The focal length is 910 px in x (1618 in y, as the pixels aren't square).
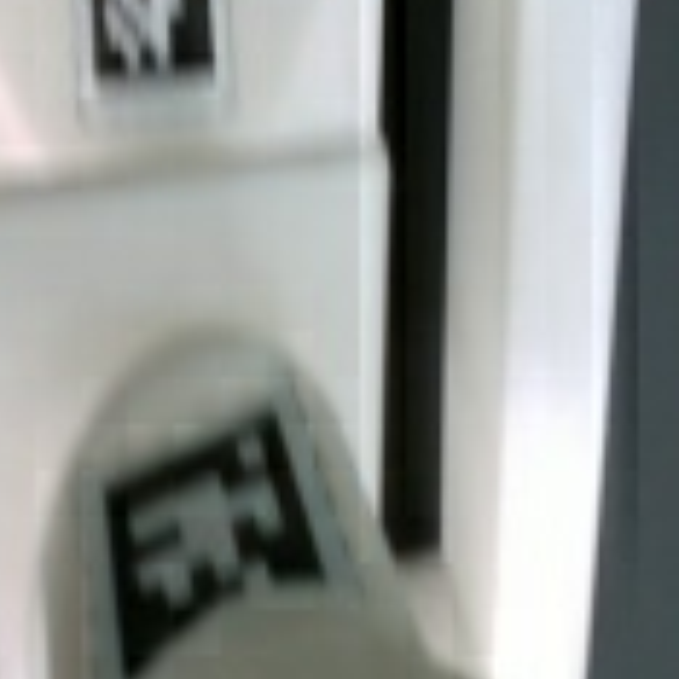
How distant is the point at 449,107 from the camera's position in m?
0.188

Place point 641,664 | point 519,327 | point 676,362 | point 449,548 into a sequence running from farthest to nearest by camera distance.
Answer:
point 641,664, point 676,362, point 449,548, point 519,327

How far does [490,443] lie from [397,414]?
0.025 metres

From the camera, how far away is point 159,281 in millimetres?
148

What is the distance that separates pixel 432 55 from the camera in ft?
0.608

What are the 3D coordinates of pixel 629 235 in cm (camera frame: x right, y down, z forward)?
(6.4, -1.3, 21.4)

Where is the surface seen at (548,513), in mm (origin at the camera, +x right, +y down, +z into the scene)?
(41, 20, 189)

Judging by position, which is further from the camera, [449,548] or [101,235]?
[449,548]

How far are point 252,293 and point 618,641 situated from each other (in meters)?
0.135

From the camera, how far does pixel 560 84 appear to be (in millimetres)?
164

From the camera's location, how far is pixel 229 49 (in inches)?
6.14

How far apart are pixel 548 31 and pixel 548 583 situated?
0.066 m

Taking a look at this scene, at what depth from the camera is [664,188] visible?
0.698 ft

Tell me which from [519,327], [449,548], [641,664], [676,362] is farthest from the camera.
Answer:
[641,664]

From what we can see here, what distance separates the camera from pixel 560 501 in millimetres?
189

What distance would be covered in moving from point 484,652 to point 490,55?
70 mm

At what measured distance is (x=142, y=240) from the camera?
0.147 meters

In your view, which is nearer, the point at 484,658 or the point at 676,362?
the point at 484,658

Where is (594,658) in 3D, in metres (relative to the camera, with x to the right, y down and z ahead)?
(0.065, 0.046, 0.245)

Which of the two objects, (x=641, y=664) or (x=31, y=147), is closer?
(x=31, y=147)

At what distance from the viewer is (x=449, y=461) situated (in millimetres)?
204

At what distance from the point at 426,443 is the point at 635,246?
0.053 m

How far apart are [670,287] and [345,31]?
97mm
